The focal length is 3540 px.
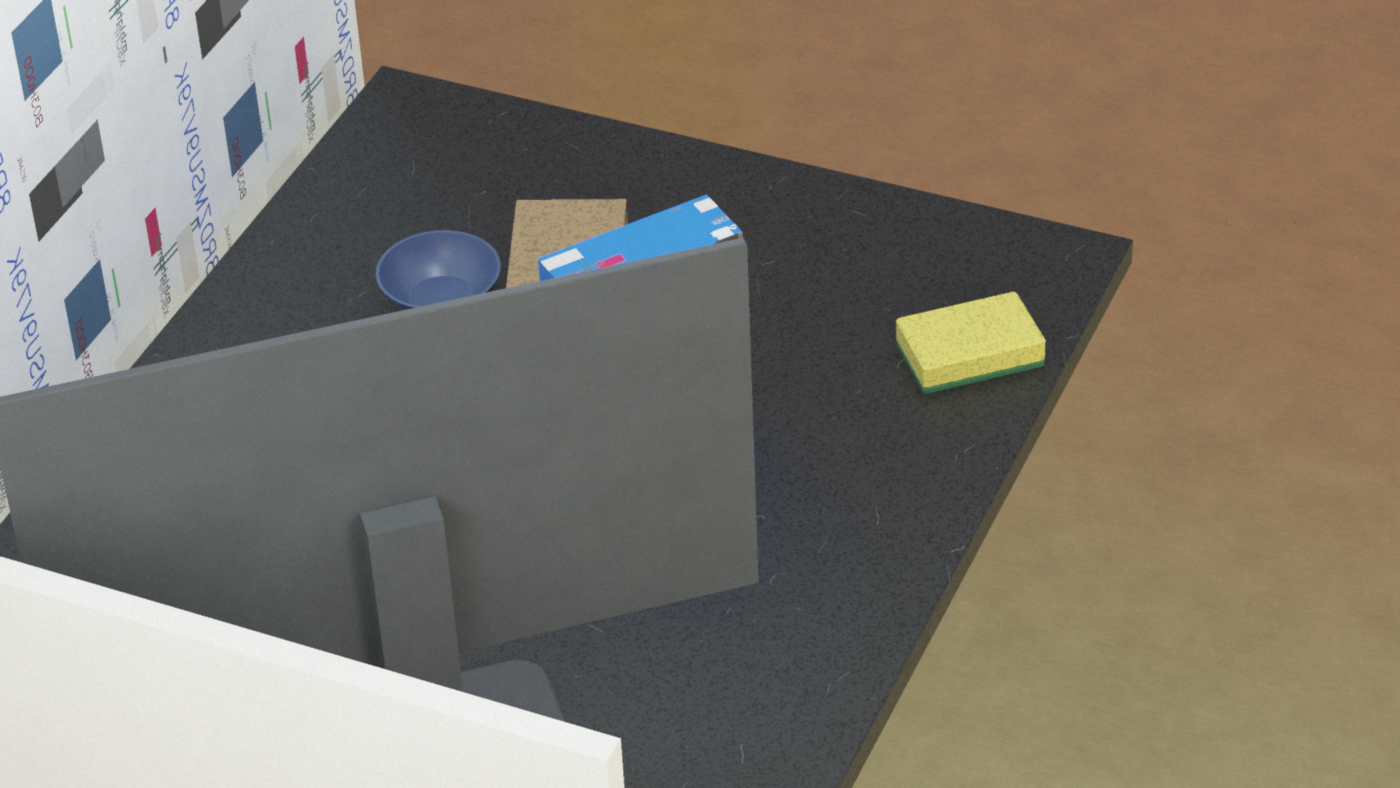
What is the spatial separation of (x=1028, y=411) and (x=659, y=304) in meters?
0.608

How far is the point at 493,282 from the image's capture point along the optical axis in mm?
3096

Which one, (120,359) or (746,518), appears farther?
(120,359)

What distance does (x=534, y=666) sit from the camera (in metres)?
2.774

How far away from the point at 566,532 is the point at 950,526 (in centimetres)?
42.8

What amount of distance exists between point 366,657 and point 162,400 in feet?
1.002

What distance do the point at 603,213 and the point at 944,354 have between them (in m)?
0.345

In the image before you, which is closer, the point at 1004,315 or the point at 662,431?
the point at 662,431

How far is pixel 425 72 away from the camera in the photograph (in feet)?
14.742

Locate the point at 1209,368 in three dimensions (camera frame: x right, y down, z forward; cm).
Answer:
(57.6, -2.9, 400.8)

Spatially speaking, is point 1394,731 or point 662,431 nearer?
point 662,431

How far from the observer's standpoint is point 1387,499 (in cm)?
383.5

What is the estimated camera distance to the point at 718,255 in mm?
2463

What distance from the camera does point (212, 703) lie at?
7.408 feet

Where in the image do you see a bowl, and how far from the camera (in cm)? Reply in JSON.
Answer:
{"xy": [437, 268], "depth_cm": 315.6}

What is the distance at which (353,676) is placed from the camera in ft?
7.196

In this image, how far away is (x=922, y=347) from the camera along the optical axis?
3.018m

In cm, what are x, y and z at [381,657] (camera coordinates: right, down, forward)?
(-23.3, 19.3, 259.4)
